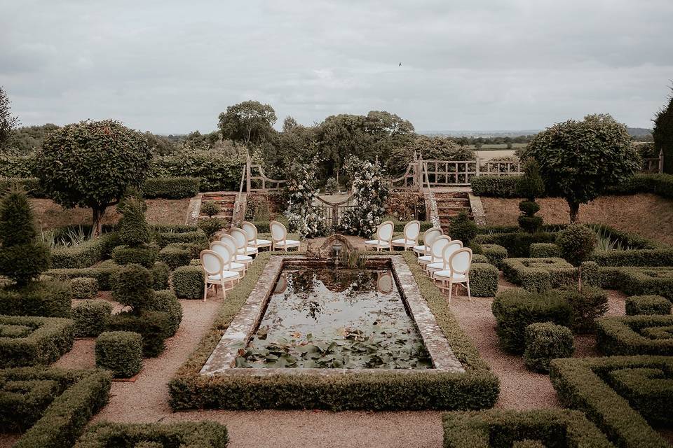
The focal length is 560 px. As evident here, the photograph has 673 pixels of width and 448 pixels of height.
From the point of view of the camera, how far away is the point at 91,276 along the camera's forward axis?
11.3 m

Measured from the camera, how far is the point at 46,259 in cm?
881

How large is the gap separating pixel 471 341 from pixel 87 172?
1186 cm

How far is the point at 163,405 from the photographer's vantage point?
6.52 meters

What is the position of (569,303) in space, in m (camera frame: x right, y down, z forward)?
(3.61, 1.23, 8.60)

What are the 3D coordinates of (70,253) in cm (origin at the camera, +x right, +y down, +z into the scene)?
(-593, 65, 1238)

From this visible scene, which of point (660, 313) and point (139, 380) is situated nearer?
point (139, 380)

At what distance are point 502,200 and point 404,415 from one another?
14863 millimetres

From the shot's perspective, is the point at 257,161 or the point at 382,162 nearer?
the point at 257,161

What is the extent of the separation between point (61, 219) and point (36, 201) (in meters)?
1.53

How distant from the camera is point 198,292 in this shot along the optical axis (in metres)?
11.0

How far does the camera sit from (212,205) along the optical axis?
54.2 ft

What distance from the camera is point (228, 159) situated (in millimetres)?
21734

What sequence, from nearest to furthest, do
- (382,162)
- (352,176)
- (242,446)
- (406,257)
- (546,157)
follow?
(242,446)
(406,257)
(546,157)
(352,176)
(382,162)

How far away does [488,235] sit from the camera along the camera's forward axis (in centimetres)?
1488

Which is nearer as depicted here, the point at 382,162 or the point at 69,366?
the point at 69,366

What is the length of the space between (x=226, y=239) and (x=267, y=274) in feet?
4.17

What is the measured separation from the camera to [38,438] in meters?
5.21

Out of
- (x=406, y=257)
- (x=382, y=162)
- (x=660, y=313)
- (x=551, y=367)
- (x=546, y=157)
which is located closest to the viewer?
(x=551, y=367)

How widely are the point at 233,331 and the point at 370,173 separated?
1079cm

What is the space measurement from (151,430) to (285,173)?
13.7m

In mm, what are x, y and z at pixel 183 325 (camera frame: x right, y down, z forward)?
(-2596, 1717, 9422)

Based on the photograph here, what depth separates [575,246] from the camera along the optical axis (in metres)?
9.51
